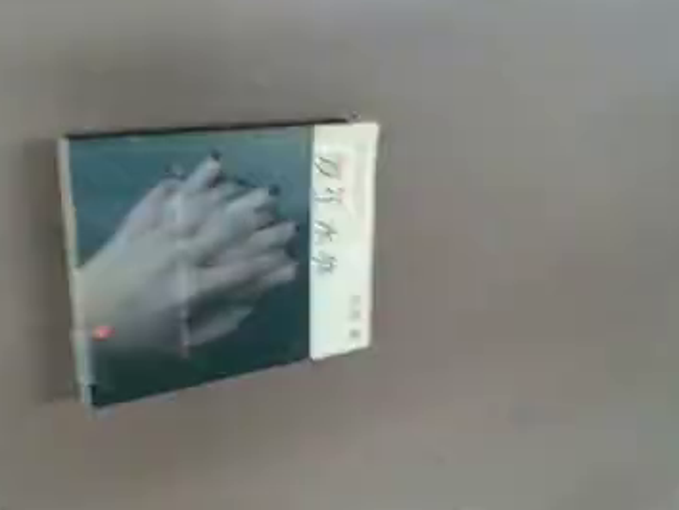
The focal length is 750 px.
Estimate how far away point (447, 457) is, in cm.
64.1
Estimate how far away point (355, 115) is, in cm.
50.6
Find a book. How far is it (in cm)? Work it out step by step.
Location: (219, 242)
Edge pixels: (217, 126), (235, 375)
Apparent size = √((235 − 217)² + (375 − 126)²) = 250 px
Actual size ≈ 16.3 cm
Distance from the camera = focal length × actual size ÷ apparent size = 750 × 16.3 ÷ 250 = 48.9 cm
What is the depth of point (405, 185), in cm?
54.0
